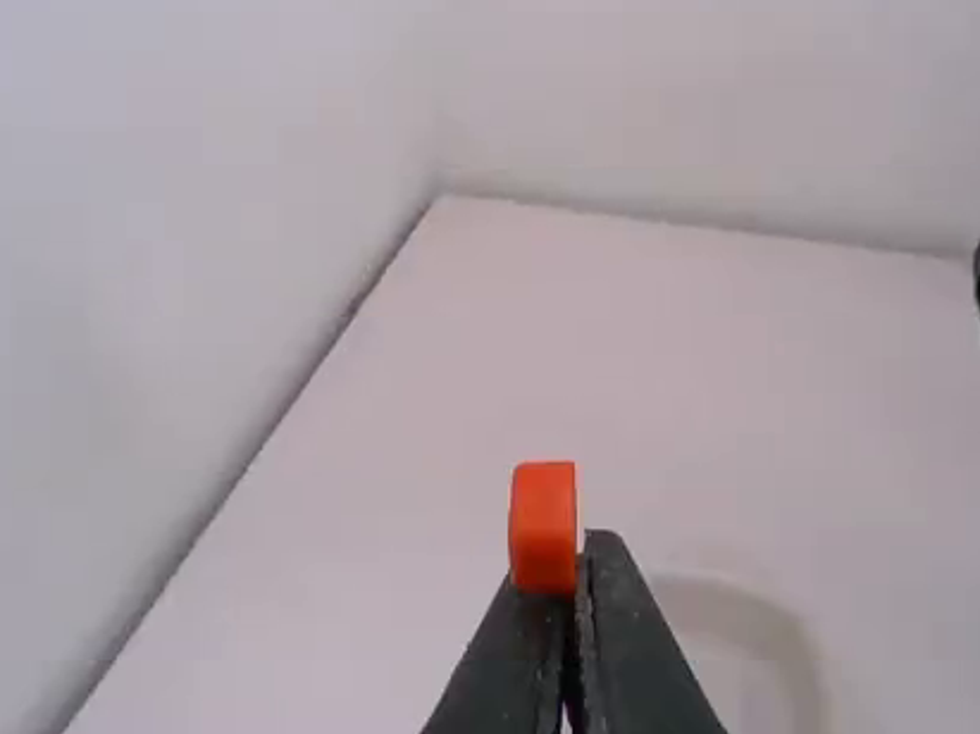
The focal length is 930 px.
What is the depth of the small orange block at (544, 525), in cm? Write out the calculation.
Real size ≈ 1.1 cm
Endpoints: (544, 461), (544, 592)
Apparent size = 592 - 461 = 131 px
Depth = focal length × real size / apparent size = 930 × 1.1 / 131 = 7.8 cm
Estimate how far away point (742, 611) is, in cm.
53.6
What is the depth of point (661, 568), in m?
0.56
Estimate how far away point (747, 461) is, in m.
0.69
